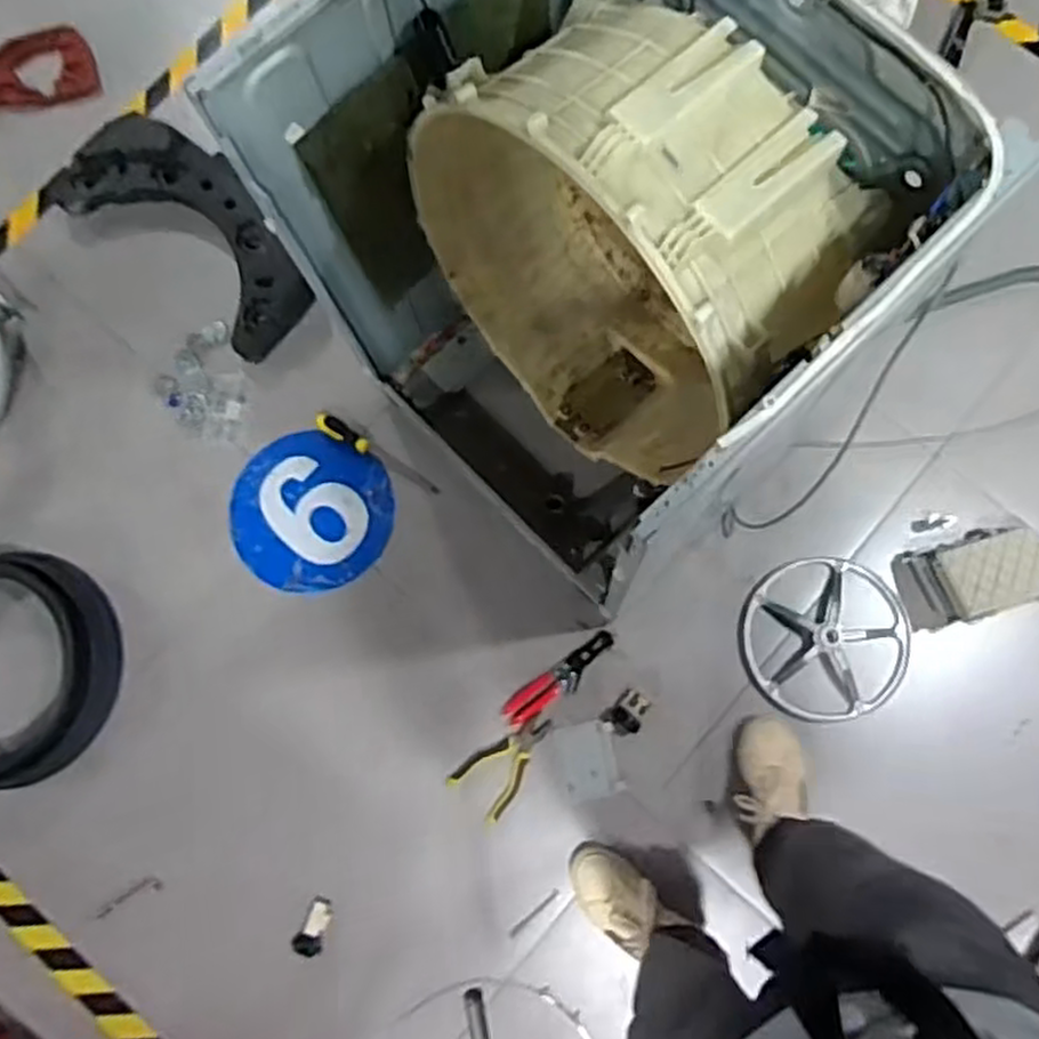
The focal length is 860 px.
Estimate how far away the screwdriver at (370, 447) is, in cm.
150.9
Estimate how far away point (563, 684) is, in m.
1.428
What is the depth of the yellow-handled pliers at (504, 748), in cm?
141.5
